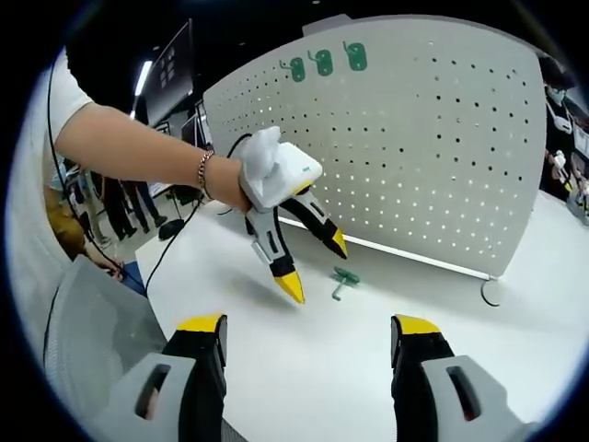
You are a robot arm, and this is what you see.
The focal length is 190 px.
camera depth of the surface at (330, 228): 28.0 cm
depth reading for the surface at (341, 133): 26.6 cm
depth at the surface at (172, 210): 281.9 cm
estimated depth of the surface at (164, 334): 21.8 cm
